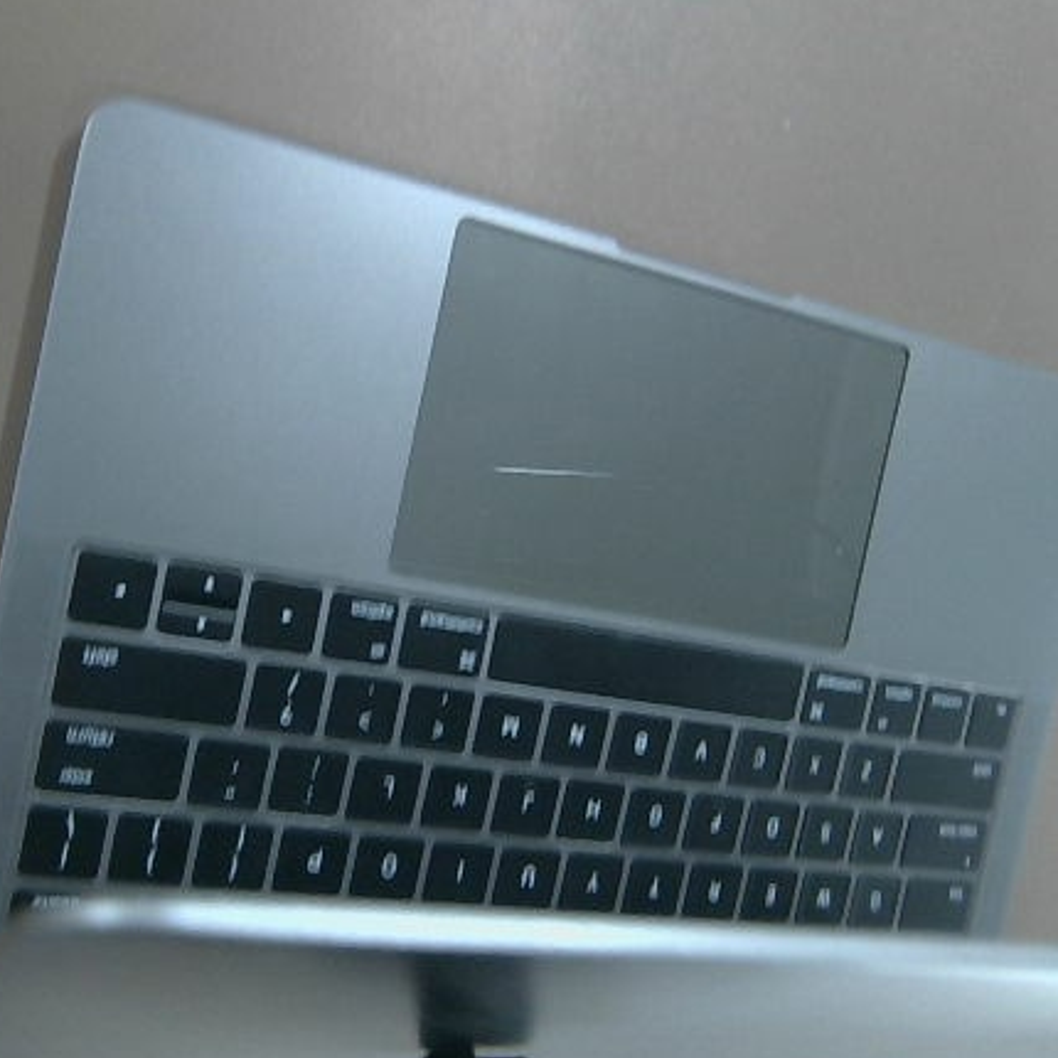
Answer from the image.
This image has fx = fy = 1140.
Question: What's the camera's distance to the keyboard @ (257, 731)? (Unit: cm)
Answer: 26.1 centimetres from the camera.

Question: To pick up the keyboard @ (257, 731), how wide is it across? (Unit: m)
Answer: Close to 0.073 metres.

